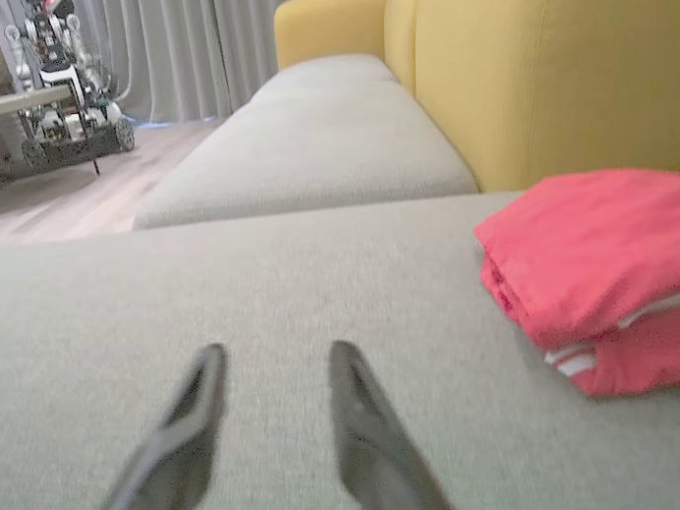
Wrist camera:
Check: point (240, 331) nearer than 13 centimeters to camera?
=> No.
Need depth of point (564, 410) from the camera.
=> About 25.9 centimeters from the camera.
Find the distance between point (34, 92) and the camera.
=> 216.2 centimeters, roughly.
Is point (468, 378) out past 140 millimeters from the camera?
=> Yes.
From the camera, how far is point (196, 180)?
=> Depth: 79.9 centimeters.
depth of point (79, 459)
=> Point (79, 459) sits about 24.8 centimeters away.
